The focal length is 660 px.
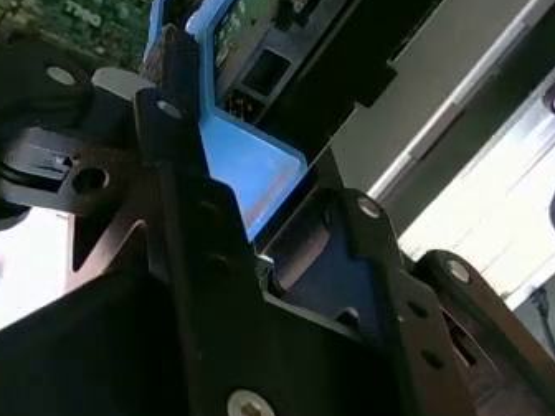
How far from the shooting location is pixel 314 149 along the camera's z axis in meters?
0.140

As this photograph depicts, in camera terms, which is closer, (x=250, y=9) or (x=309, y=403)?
(x=309, y=403)

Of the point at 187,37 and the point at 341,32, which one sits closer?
the point at 341,32

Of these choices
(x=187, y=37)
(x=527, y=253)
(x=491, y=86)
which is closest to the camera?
(x=187, y=37)

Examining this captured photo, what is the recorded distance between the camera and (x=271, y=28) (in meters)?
0.128

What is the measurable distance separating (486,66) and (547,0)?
3.6 cm

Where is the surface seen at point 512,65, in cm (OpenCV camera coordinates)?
(10.1, -6.3, 29.5)

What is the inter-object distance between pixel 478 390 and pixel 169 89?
0.240 ft

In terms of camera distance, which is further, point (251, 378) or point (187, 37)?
point (187, 37)

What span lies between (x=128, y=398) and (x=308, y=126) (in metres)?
0.082

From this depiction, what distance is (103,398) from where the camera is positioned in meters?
0.066

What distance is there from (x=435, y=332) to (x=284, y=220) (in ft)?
0.161

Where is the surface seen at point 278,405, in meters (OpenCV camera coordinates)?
(0.000, 0.020, 0.069)

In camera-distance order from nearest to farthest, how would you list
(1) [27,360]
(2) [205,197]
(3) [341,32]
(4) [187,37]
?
(1) [27,360] → (2) [205,197] → (3) [341,32] → (4) [187,37]

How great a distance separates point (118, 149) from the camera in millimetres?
105

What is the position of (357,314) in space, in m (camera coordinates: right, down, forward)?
(0.012, 0.016, 0.103)

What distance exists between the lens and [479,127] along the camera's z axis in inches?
12.21

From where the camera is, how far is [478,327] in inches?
4.52

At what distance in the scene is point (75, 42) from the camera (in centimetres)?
42.3

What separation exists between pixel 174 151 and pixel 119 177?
0.037ft

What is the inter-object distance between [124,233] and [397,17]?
69 mm

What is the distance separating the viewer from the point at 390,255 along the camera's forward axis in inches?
4.62

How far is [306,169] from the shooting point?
136 millimetres
